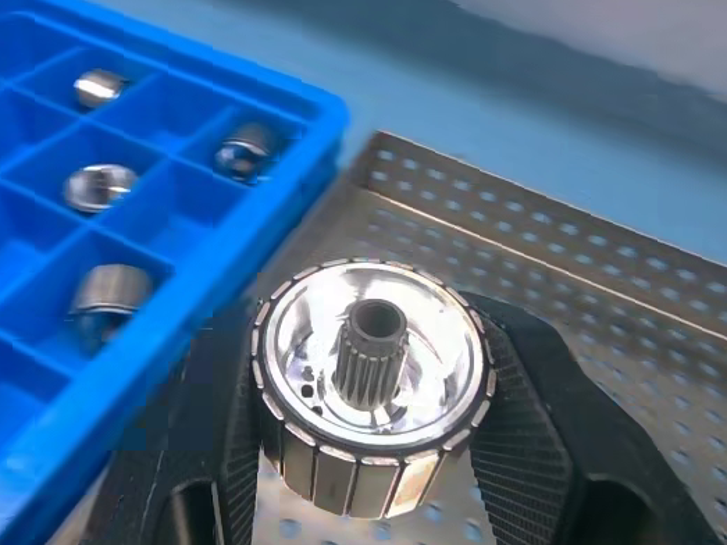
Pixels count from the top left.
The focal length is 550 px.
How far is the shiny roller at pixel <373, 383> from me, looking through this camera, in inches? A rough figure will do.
Somewhere near 3 in.
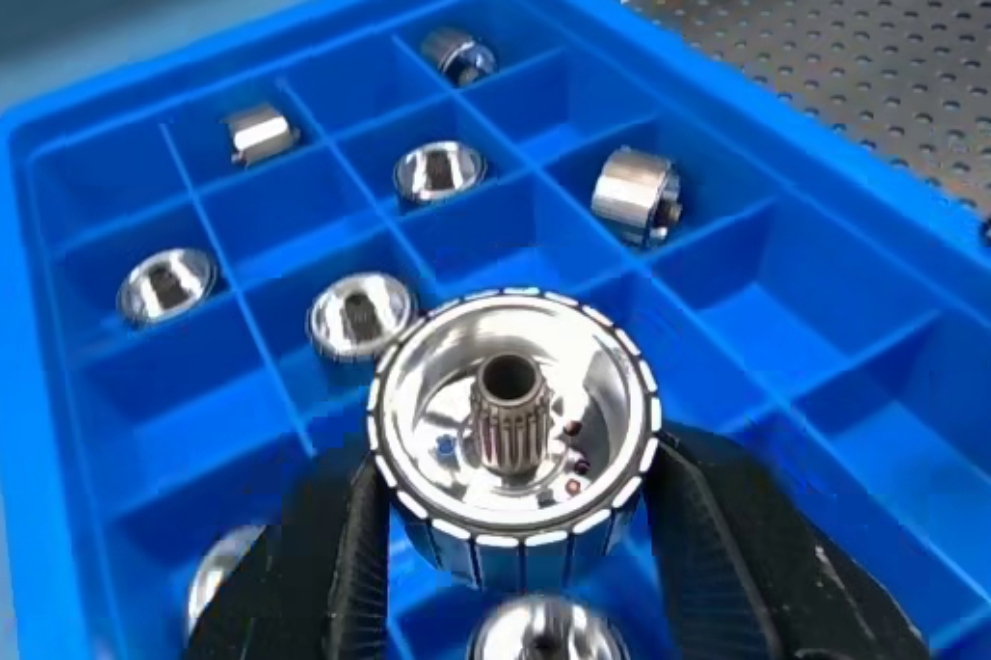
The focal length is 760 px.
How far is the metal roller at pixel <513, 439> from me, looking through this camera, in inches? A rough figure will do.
Somewhere near 4 in.
